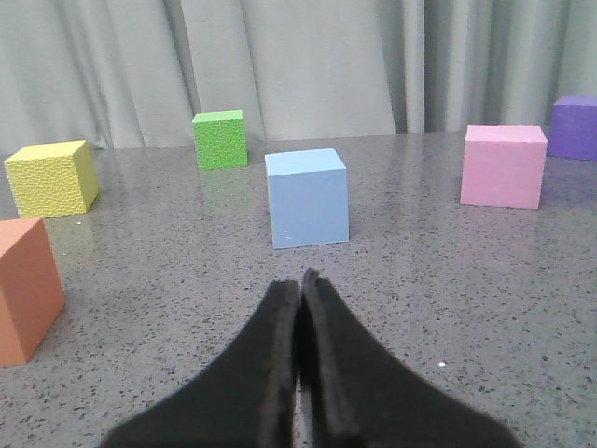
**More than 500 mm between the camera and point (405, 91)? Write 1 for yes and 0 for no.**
1

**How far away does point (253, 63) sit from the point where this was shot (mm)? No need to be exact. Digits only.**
666

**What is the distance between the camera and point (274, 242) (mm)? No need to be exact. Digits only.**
353

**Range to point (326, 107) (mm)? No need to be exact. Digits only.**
678

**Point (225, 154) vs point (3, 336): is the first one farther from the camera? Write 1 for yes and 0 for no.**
1

